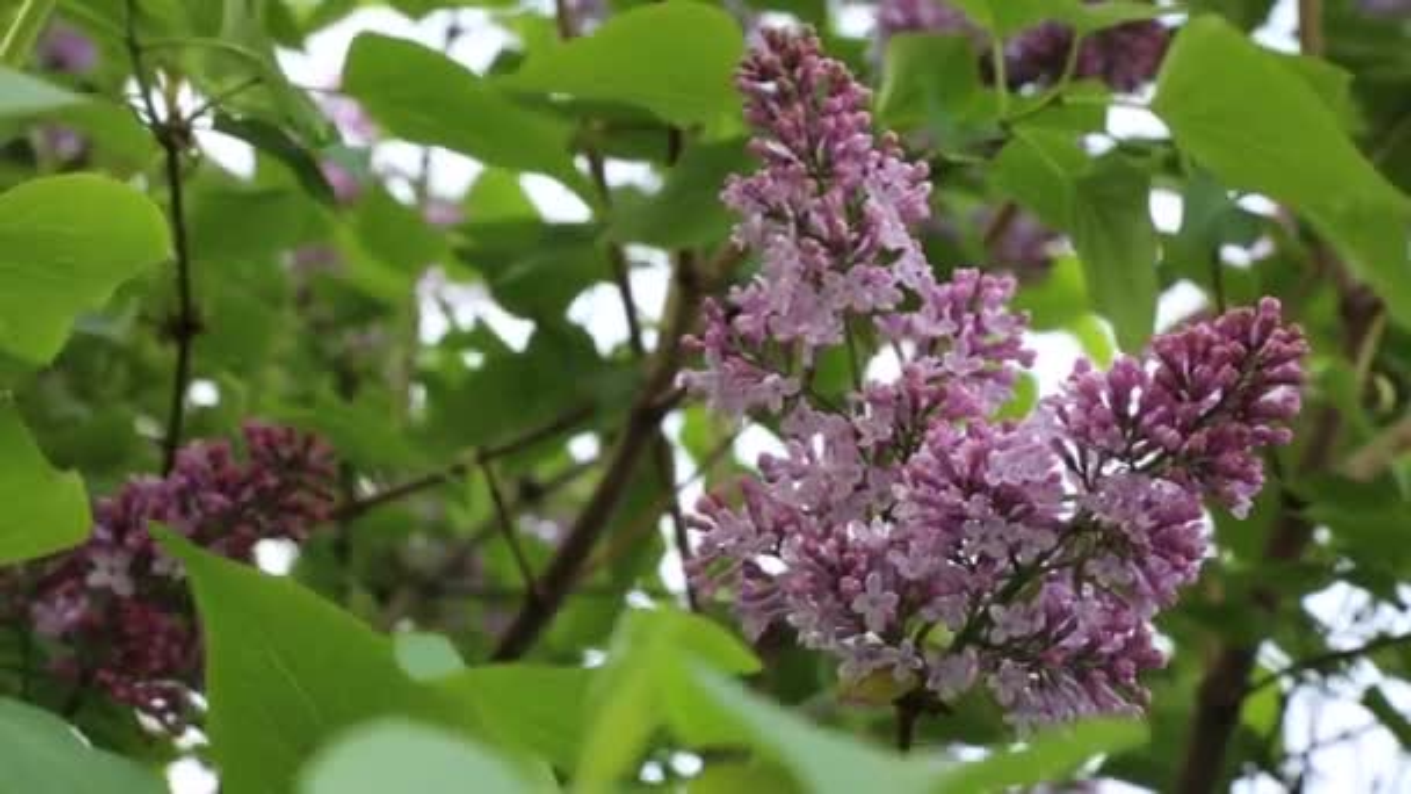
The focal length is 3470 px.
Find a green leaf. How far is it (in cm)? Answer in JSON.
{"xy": [1284, 149], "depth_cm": 76.0}
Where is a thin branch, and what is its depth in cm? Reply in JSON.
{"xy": [616, 460], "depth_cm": 104.1}
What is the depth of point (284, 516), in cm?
84.2
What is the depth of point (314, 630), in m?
0.604
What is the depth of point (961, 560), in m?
0.666
